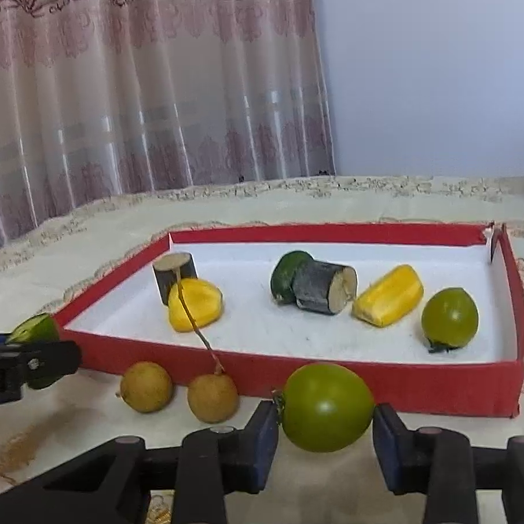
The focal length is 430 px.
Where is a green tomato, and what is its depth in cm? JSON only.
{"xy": [326, 402], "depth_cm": 13.6}
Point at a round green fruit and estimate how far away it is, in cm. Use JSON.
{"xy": [448, 316], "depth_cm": 24.4}
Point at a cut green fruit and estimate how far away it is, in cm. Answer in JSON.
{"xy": [281, 282], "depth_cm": 31.7}
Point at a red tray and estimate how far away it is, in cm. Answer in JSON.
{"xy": [468, 387], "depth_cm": 19.5}
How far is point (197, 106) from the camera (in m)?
1.07
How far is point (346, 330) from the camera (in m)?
0.29
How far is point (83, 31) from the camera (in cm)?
77.9
